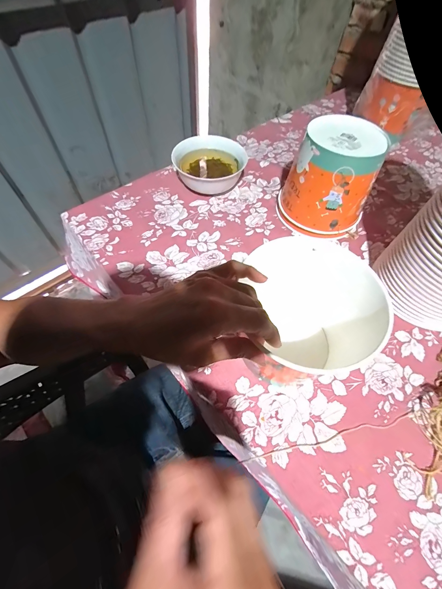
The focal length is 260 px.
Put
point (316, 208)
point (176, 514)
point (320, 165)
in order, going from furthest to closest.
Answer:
point (316, 208) > point (320, 165) > point (176, 514)

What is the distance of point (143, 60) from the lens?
101.5 centimetres

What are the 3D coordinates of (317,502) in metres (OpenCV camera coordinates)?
(0.107, 0.231, 0.292)

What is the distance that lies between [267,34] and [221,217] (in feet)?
2.60

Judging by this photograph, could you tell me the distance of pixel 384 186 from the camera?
59.1 cm

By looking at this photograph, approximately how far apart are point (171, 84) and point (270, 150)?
0.82 m

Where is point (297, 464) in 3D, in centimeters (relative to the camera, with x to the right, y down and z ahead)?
(9.0, 20.1, 31.1)

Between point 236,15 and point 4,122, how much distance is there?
978 mm

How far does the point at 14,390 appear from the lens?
463 millimetres

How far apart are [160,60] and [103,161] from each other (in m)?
0.59

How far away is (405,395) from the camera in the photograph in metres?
0.36

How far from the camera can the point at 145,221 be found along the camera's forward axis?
510 mm

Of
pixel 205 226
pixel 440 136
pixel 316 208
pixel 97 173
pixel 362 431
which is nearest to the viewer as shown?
pixel 362 431

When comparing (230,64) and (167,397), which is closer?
(167,397)

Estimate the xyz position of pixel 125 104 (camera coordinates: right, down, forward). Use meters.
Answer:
(-0.409, -0.817, 1.130)

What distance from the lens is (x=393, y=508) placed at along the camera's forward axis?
0.962 ft

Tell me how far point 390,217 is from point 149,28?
106.0 cm

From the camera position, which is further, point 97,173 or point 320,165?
point 97,173

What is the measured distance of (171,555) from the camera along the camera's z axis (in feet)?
0.52

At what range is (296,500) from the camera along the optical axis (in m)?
0.29

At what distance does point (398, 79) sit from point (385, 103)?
0.05 m

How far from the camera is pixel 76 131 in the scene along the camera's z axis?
122.8cm

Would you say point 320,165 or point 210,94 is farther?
point 210,94
